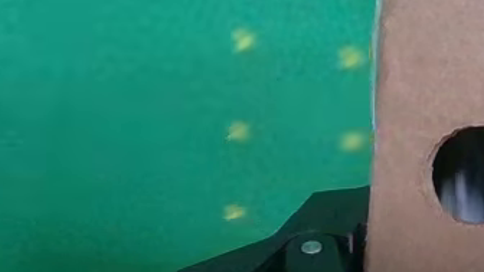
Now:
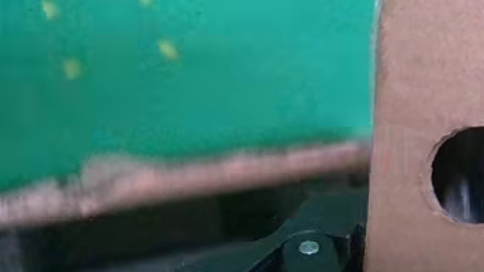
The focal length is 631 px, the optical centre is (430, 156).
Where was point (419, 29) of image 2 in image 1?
moved
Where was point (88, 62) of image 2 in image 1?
out of view
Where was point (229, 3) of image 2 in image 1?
hidden
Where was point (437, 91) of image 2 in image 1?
moved
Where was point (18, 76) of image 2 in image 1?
out of view
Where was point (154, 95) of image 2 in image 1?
out of view
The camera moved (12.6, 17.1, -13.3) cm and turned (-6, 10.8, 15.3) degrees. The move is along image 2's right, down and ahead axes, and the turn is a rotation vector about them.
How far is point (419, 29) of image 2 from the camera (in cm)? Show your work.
Same point in image 1: it moved, so can't triangulate
Estimated depth ≈ 11.4 cm
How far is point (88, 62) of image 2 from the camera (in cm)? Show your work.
Same point in image 1: out of view, so can't triangulate
Estimated depth ≈ 53.9 cm
